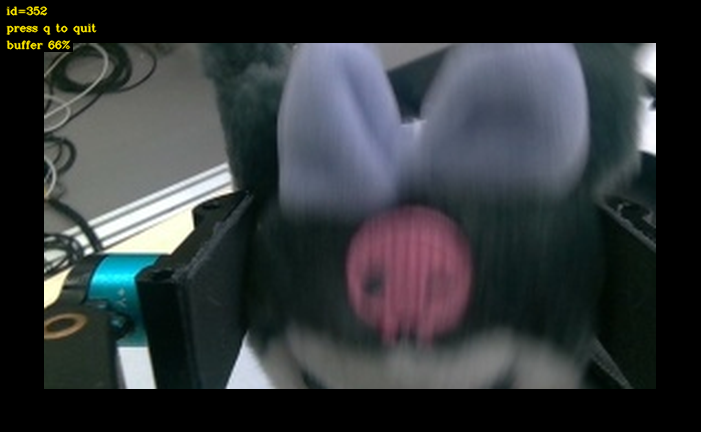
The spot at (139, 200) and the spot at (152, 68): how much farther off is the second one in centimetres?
22.7 cm
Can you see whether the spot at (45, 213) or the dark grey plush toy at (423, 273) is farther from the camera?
The spot at (45, 213)
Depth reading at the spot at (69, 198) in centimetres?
109.8 cm
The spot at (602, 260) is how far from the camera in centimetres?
9.1 cm
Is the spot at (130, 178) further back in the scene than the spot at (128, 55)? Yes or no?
No
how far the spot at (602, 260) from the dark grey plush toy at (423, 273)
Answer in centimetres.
3.7 cm
